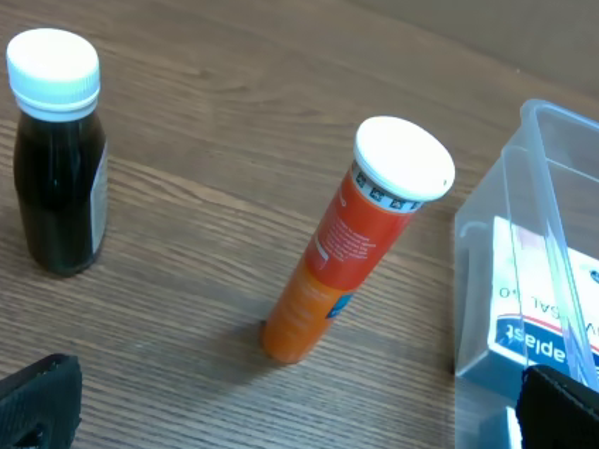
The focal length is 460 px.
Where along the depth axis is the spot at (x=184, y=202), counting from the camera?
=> Approximately 27.8 centimeters
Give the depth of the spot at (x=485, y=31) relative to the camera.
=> Approximately 55.8 centimeters
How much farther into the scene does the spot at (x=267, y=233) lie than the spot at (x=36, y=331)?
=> Approximately 7.7 centimeters
